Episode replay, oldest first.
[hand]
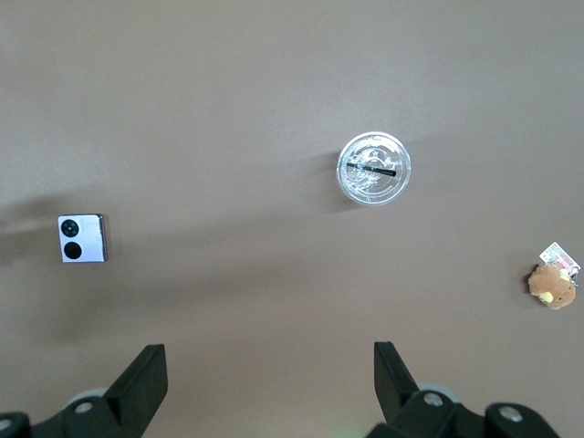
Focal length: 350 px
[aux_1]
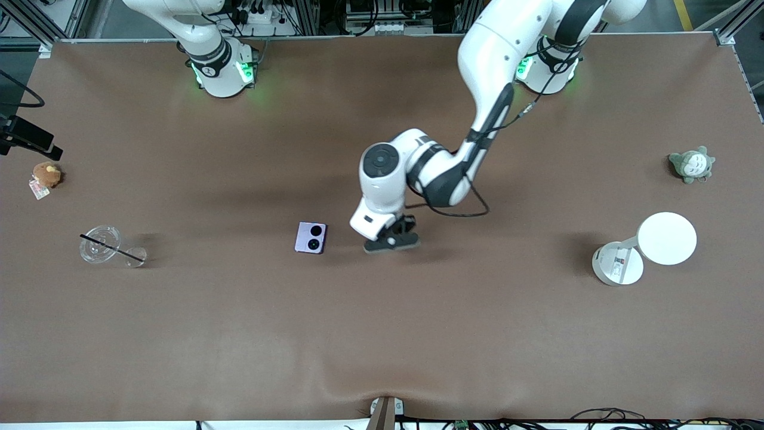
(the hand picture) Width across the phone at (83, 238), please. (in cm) 8.1 centimeters
